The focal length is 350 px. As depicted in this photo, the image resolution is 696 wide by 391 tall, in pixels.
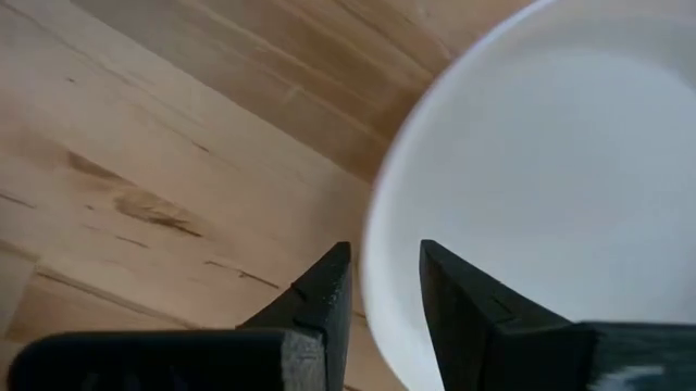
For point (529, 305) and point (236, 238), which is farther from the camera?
point (236, 238)

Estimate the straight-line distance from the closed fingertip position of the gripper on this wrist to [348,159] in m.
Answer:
0.040

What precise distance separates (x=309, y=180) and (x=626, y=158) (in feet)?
0.405

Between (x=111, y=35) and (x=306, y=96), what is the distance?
0.062 metres

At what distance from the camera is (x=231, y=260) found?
0.455 ft

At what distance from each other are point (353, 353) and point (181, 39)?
0.142 metres

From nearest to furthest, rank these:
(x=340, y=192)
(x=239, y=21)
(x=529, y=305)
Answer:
1. (x=529, y=305)
2. (x=239, y=21)
3. (x=340, y=192)

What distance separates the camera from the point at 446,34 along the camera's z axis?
0.117 metres

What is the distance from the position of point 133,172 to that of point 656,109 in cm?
19.3

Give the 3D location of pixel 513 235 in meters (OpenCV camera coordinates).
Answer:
(0.065, 0.016, 0.143)

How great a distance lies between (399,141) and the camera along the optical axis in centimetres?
11.4

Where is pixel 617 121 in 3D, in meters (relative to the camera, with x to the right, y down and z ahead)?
(0.098, -0.028, 0.131)

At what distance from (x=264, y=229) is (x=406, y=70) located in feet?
0.256

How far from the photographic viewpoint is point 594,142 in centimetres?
13.3

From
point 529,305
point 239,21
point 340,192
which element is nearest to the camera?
point 529,305

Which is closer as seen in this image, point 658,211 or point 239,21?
point 239,21

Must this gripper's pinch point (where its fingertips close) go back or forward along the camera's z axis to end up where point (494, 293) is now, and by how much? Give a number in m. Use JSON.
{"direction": "back", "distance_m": 0.038}

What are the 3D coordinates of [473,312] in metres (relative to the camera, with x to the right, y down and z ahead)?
(0.023, 0.022, 0.068)

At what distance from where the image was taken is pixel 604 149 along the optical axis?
13.4 cm

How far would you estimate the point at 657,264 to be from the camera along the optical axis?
0.154 m

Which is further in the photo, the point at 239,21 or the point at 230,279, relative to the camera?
the point at 230,279

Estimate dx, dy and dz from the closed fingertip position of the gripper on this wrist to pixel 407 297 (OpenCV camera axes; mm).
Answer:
(11, 22, 32)

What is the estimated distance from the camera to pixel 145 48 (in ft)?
0.363

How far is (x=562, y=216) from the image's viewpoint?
14.2 centimetres

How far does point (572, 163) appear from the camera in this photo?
0.442 ft

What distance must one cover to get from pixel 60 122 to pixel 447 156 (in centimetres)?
13.2

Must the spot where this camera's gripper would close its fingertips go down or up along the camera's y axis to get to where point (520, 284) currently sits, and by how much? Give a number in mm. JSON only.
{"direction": "down", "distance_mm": 19}
